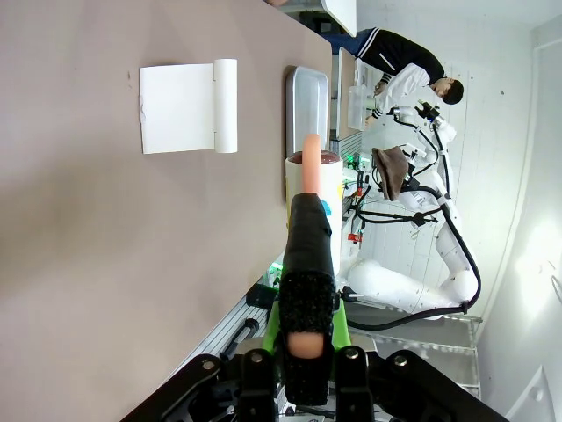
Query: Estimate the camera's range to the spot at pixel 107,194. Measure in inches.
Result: 11.9in
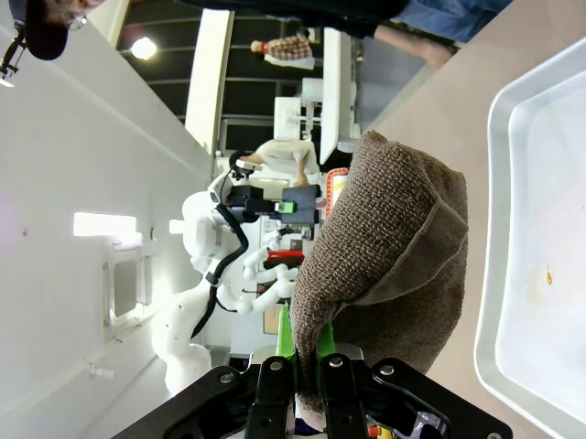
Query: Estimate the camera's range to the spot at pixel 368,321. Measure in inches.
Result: 6.0in
